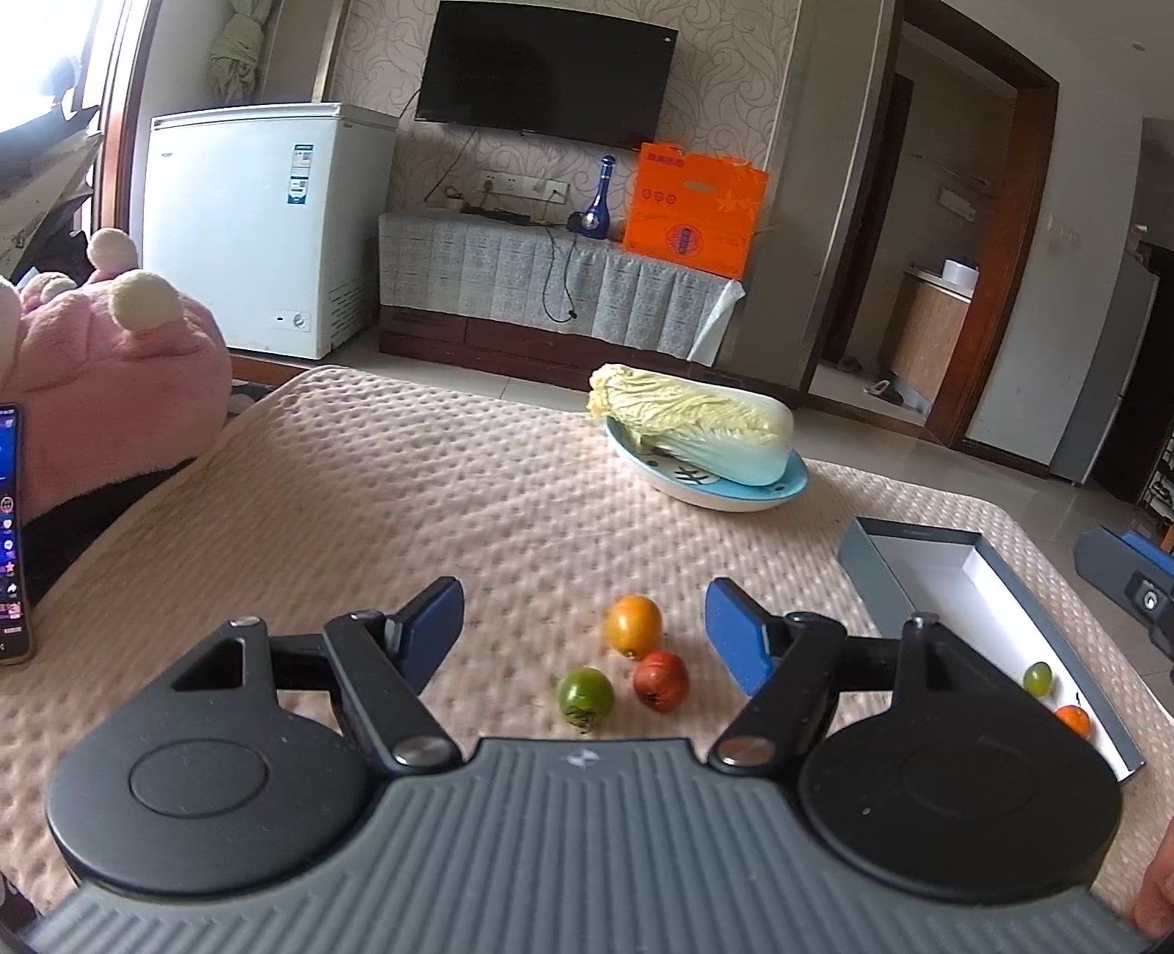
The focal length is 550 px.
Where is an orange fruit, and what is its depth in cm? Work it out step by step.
Pixel: (633, 624)
Edge pixels: (607, 612), (659, 638)
Size in pixels = √((659 - 607)² + (638 - 612)²) = 58 px
Physical size ≈ 3.3 cm
Distance from the camera = focal length × physical size / size in pixels = 550 × 3.3 / 58 = 31.3 cm
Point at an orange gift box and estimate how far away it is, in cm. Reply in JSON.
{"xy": [695, 207], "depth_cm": 156.0}
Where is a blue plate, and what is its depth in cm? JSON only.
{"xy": [748, 498], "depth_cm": 43.1}
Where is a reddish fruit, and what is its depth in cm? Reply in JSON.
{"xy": [662, 677], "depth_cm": 26.3}
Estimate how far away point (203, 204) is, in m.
1.341
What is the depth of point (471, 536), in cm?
37.3
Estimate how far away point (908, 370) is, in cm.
296.2
